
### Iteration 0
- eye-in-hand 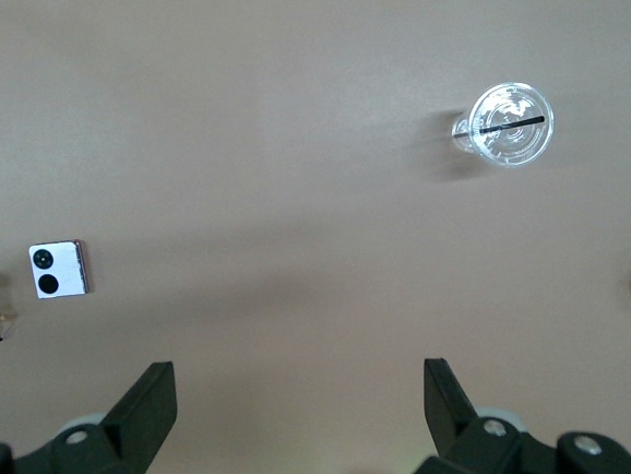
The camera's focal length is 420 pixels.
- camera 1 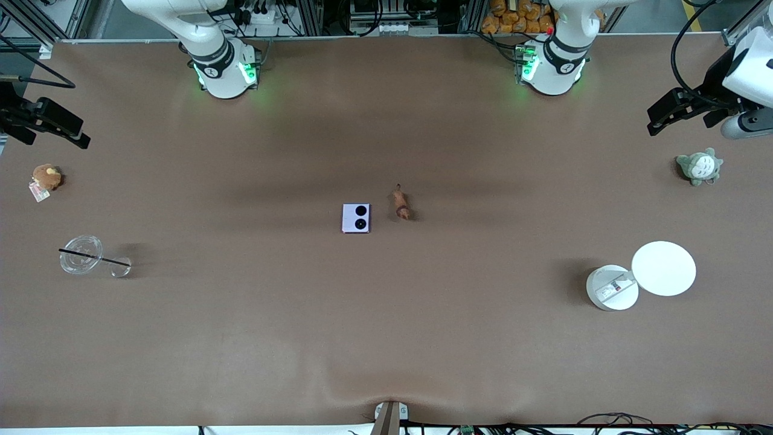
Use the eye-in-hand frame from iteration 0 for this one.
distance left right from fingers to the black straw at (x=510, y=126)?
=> 22 centimeters to the right

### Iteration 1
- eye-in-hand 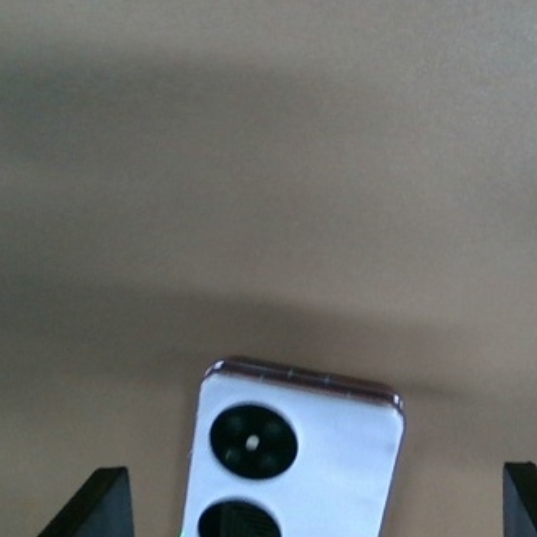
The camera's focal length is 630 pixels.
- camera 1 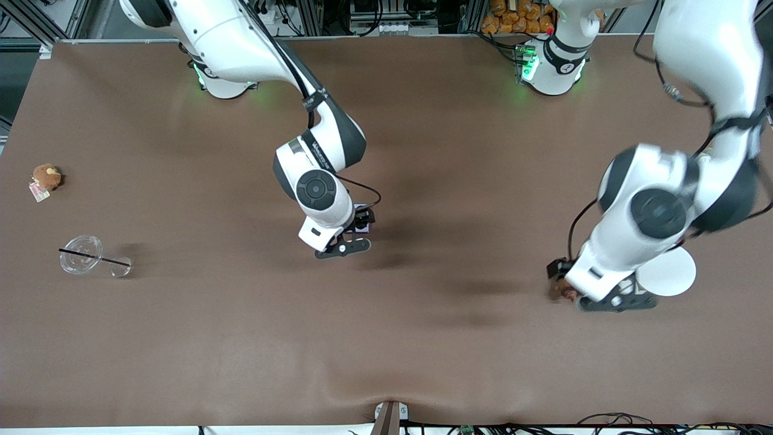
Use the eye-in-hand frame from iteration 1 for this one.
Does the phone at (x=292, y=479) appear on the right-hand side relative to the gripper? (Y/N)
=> N
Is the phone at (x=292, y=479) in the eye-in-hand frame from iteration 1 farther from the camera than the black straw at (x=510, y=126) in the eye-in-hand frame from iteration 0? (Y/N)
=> N
